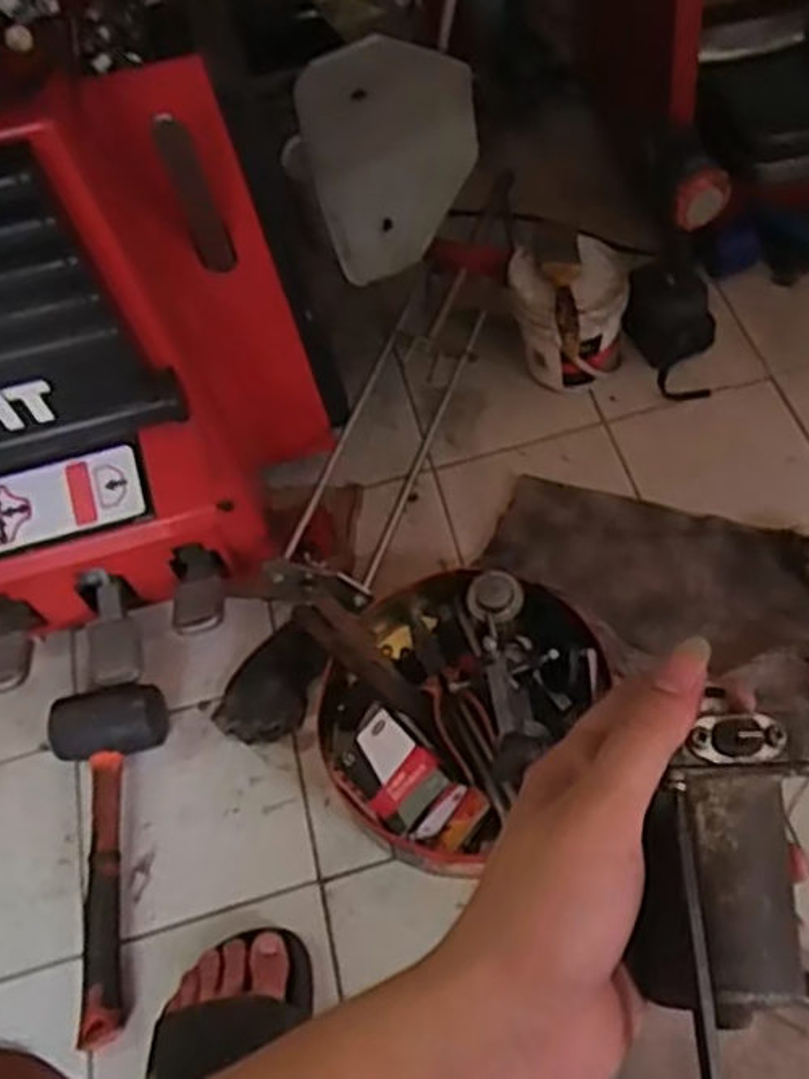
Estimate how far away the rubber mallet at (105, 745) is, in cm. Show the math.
Edge pixels: (79, 692), (112, 1040)
True size: about 30.0 cm
Size in the image = sqrt((112 - 79)^2 + (1040 - 692)^2) = 350 px
Focal length: about 980 px
Depth = focal length * true size / size in the image = 980 * 30.0 / 350 = 84.0 cm
